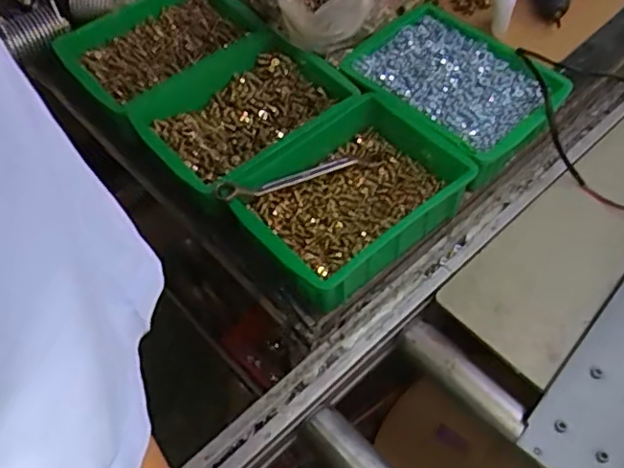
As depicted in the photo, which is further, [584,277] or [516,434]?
[584,277]

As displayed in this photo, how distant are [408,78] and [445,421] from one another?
487 millimetres

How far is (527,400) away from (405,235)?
0.217 metres

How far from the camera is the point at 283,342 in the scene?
3.323 ft

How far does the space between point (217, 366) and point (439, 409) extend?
395mm

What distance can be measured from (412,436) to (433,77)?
492mm

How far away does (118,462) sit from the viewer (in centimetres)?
25.7

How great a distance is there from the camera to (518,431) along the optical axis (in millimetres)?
623

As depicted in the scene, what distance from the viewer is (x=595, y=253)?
718mm

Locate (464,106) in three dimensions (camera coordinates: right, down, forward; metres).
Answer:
(0.195, -0.162, 0.785)

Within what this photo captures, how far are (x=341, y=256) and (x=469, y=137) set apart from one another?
0.223m

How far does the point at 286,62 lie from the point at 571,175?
400 millimetres

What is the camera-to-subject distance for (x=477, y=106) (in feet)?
2.578

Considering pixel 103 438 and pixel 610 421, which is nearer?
pixel 103 438

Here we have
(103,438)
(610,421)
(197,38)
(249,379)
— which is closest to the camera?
(103,438)

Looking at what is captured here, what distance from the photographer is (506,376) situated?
65.0 centimetres

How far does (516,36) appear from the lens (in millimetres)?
897

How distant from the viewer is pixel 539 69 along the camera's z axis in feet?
2.775

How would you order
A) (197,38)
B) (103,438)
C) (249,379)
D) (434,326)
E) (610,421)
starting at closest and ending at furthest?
(103,438), (610,421), (434,326), (197,38), (249,379)

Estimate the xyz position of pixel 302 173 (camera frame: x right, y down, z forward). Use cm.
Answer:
(-1.0, -7.0, 71.7)

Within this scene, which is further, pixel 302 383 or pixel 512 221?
pixel 512 221

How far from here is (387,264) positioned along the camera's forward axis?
707 millimetres

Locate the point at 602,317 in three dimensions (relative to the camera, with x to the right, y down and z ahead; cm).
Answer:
(32.0, 9.2, 67.4)
